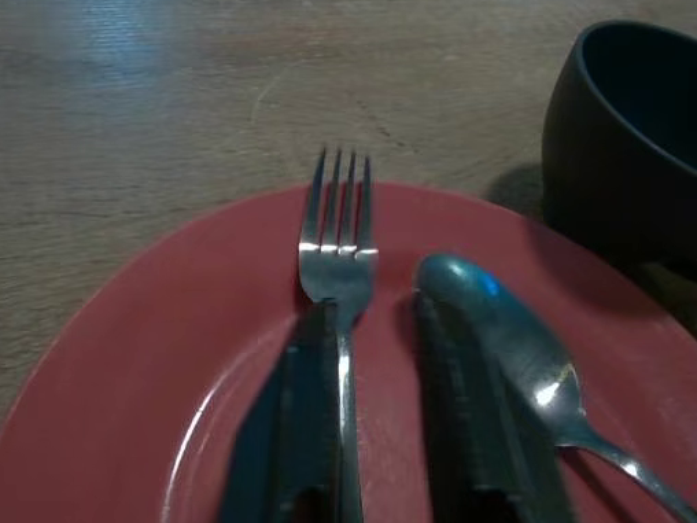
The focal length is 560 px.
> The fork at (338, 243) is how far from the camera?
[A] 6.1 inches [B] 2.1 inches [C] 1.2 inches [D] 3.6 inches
[A] 6.1 inches
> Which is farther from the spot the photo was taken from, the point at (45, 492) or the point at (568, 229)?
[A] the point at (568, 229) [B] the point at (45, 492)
[A] the point at (568, 229)
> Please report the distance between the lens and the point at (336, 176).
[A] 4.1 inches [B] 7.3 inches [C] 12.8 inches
[B] 7.3 inches
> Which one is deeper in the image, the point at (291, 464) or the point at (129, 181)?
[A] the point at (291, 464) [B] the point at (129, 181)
[B] the point at (129, 181)
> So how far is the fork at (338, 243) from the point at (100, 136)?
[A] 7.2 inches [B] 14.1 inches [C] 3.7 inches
[C] 3.7 inches
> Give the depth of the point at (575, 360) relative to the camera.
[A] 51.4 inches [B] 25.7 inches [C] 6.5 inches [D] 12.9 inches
[C] 6.5 inches
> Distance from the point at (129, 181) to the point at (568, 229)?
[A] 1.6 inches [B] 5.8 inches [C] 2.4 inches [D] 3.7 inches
[B] 5.8 inches
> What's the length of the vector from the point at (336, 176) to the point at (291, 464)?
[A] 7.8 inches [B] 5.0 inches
[B] 5.0 inches
